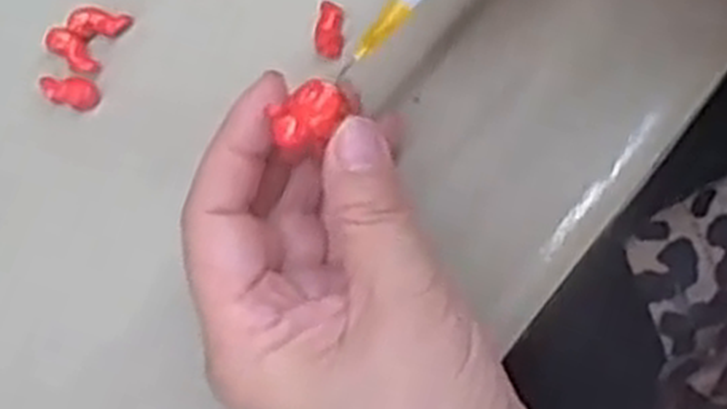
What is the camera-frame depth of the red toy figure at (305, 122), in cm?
28.7
